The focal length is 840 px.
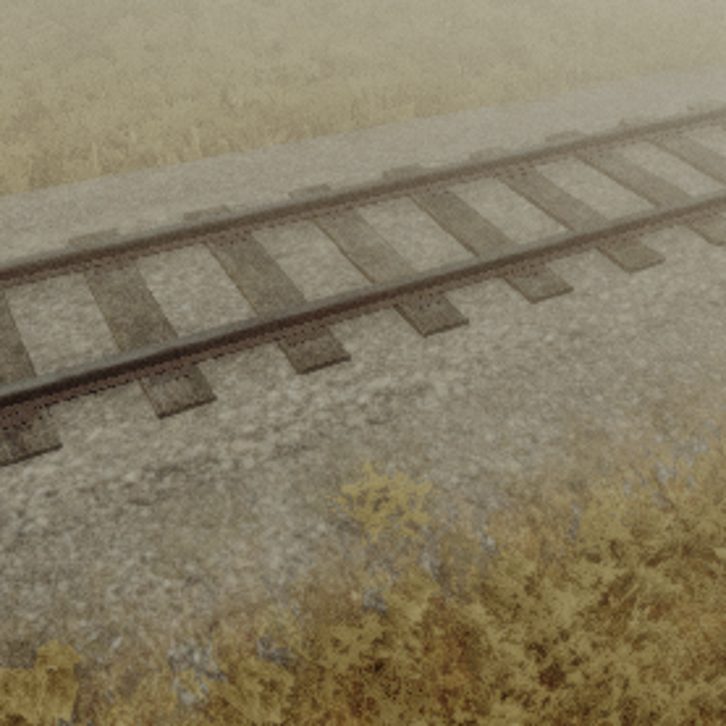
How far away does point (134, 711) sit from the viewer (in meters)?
4.59

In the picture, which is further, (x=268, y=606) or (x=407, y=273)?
(x=407, y=273)

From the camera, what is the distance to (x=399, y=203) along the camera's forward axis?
8.27 metres

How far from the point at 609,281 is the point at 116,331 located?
4205 mm

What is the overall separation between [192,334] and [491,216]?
3.46 meters

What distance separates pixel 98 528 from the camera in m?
5.21

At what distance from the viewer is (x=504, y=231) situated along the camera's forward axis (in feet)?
26.1

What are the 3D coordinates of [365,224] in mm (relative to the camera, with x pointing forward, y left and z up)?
(7814, -14, 1310)

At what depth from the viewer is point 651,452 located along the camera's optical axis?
6.19 meters

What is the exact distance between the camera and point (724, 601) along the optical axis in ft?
19.0

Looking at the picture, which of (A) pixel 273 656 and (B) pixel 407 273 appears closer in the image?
(A) pixel 273 656

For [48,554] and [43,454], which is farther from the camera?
[43,454]

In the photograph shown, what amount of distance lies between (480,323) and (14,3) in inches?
439

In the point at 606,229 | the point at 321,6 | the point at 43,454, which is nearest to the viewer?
the point at 43,454

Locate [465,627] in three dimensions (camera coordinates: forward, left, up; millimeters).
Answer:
(5272, -622, -1628)

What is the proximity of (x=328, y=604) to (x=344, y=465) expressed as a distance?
3.29 feet

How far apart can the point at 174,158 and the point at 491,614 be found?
623 centimetres

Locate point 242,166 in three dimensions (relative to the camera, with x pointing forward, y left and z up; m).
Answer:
(9.01, 1.32, 2.15)

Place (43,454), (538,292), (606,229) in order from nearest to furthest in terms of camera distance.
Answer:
(43,454), (538,292), (606,229)

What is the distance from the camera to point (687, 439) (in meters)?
6.33

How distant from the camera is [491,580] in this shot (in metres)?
5.45

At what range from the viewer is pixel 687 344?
277 inches

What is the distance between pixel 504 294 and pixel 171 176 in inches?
152
